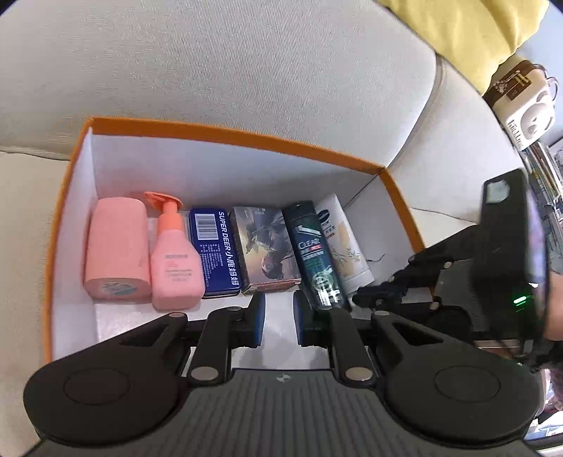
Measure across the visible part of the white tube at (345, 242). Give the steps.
Real size ≈ 3.1 cm
Edges: (330, 249), (355, 238)
Size in pixels = √((355 - 330)² + (249 - 238)²) = 27 px
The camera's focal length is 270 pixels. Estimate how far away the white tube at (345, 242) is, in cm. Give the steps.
Distance = focal length × real size / size in pixels = 270 × 3.1 / 27 = 31.0 cm
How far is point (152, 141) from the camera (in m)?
0.172
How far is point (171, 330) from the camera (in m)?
0.081
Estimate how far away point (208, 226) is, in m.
0.250
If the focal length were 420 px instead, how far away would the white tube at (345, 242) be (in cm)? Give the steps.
Distance = focal length × real size / size in pixels = 420 × 3.1 / 27 = 48.2 cm
